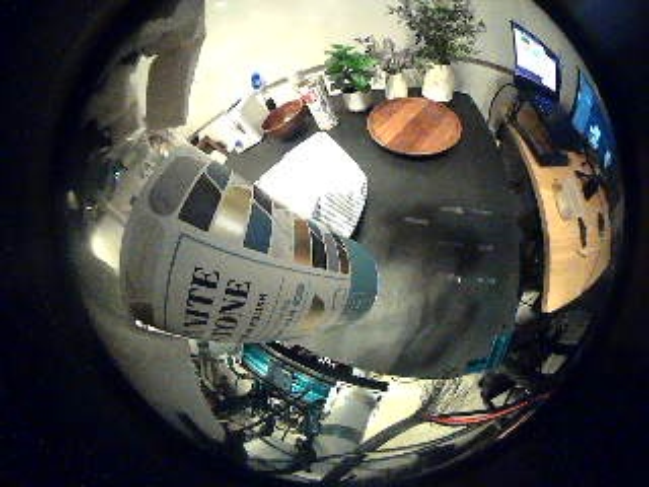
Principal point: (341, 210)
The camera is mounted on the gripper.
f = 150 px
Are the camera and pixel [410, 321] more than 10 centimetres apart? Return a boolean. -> True
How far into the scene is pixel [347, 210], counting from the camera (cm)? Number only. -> 30.9
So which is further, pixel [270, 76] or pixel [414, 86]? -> pixel [270, 76]
